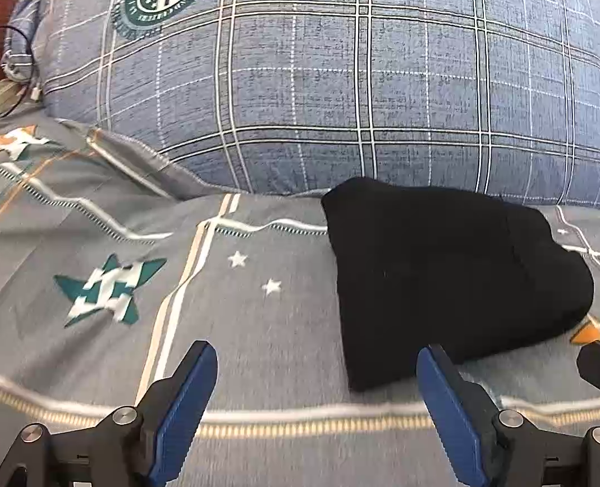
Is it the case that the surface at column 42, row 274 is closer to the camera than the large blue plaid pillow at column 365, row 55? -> Yes
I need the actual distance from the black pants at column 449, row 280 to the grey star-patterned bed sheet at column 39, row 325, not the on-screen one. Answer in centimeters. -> About 30.8 centimeters
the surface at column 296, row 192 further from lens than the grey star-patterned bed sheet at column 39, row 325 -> Yes
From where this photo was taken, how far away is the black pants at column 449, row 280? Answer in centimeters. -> About 21.2 centimeters
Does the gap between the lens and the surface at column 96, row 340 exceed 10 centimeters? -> Yes
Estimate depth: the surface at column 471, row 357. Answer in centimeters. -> About 19.9 centimeters
